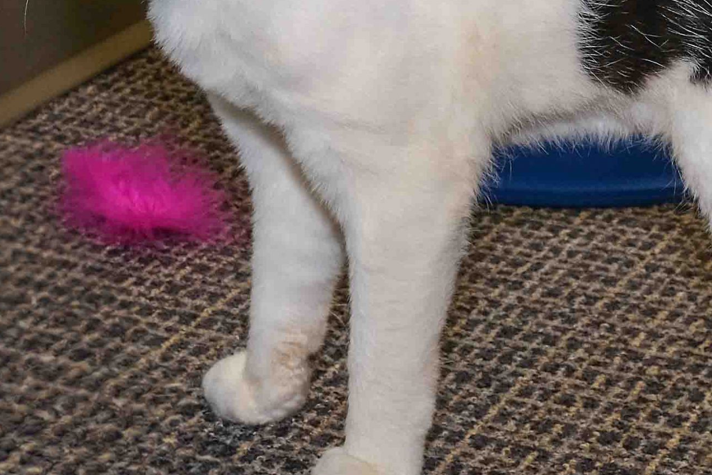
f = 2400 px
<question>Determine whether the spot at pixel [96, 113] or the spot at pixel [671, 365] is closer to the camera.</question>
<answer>spot at pixel [671, 365]</answer>
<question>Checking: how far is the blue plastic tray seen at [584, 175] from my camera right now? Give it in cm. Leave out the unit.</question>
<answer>104.1</answer>
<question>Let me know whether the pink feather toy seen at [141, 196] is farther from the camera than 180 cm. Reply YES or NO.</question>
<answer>NO</answer>
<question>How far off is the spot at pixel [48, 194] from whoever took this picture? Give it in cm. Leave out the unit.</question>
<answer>106.1</answer>
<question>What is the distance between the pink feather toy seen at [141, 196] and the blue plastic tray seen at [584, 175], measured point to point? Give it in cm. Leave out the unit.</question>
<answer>19.0</answer>
